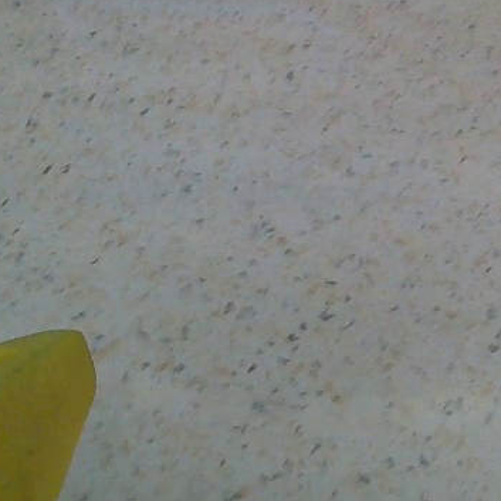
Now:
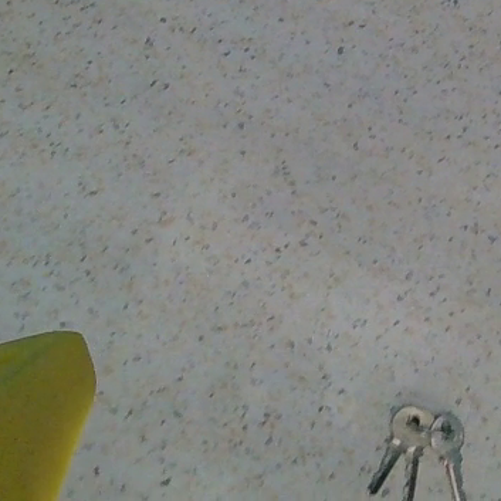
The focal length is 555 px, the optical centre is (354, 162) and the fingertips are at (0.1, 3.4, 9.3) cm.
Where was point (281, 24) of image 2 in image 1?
[207, 65]
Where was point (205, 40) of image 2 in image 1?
[110, 104]
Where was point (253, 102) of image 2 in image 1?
[196, 157]
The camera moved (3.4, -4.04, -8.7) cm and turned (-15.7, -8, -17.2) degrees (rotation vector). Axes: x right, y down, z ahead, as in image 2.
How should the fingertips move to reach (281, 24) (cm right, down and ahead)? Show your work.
In image 1: (207, 65)
Lens distortion: small
With the camera's turn undone = (207, 65) rotated by (15.7, 8, 17.2) degrees = (338, -129)
Parallax in y = -129 - 24 = -153 px
Pixels from centre = -129 - 162 = -291 px
Depth = (focal length * move down - pixels from centre * move ahead) / parallax = (555 * (-4.04) - (-291) * (-8.7)) / (-153) = (-2242.2 - 2531.7) / (-153) = -4773.9 / (-153) = 31.2 cm
Right of the camera = (x - centre x) * depth / focal length = (281 - 354) * 31.2 / 555 = -4.1 cm
Down from the camera = (y - centre y) * depth / focal length = (24 - 162) * 31.2 / 555 = -7.8 cm
From the fingertips = (right, down, depth) - fingertips = (-4.1, -7.8, 31.2) - (0.1, 3.4, 9.3) = (-4.2, -11.2, 21.9) cm
Between the fingers? no
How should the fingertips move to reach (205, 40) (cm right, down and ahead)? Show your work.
In image 1: (110, 104)
Lens distortion: small
With the camera's turn undone = (110, 104) rotated by (15.7, 8, 17.2) degrees = (232, -112)
Parallax in y = -112 - 40 = -152 px
Pixels from centre = -112 - 162 = -274 px
Depth = (focal length * move down - pixels from centre * move ahead) / parallax = (555 * (-4.04) - (-274) * (-8.7)) / (-152) = (-2242.2 - 2383.8) / (-152) = -4626 / (-152) = 30.4 cm
Right of the camera = (x - centre x) * depth / focal length = (205 - 354) * 30.4 / 555 = -8.2 cm
Down from the camera = (y - centre y) * depth / focal length = (40 - 162) * 30.4 / 555 = -6.7 cm
From the fingertips = (right, down, depth) - fingertips = (-8.2, -6.7, 30.4) - (0.1, 3.4, 9.3) = (-8.3, -10.1, 21.1) cm
Between the fingers? no
